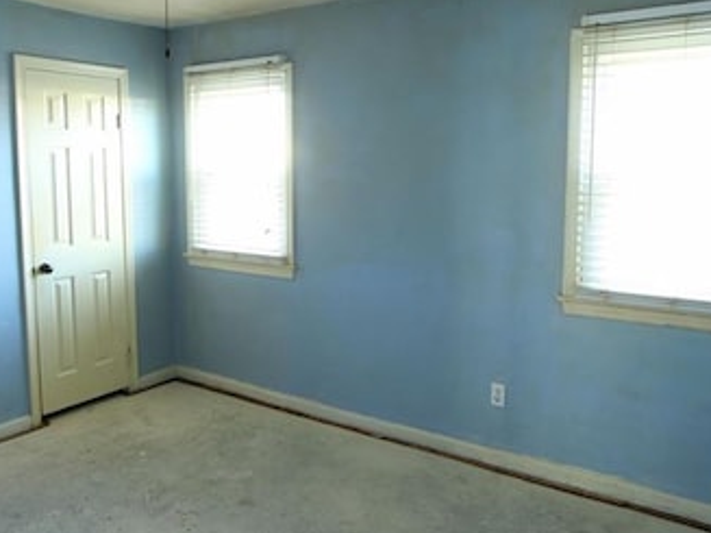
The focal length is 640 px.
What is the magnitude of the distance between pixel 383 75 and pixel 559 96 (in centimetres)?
95

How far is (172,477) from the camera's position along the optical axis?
10.4 feet

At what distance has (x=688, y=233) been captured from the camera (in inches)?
105

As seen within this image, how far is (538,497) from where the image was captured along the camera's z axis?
303cm

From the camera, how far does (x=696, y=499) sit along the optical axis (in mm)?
2835

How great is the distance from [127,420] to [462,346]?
79.8 inches

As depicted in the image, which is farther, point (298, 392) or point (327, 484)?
point (298, 392)

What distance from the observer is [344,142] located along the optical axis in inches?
140

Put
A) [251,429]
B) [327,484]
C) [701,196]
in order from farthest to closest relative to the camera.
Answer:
1. [251,429]
2. [327,484]
3. [701,196]

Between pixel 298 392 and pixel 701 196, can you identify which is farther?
pixel 298 392

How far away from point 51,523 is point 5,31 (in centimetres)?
249

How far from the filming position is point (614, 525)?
281cm

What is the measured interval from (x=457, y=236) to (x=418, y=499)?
4.13 feet

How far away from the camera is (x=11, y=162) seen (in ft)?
11.3

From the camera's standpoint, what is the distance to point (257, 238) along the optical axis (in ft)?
13.1

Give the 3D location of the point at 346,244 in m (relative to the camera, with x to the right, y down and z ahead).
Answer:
(-0.05, -0.14, 3.65)

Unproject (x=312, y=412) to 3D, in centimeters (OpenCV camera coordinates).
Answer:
(-27, 87, 393)

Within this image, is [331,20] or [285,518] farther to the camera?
[331,20]

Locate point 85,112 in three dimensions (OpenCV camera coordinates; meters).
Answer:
(-1.64, -0.94, 3.75)

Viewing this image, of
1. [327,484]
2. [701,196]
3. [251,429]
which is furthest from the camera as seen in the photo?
[251,429]

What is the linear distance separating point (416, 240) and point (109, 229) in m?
1.98

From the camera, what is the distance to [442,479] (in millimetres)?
3187

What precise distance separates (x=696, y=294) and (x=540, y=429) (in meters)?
0.97
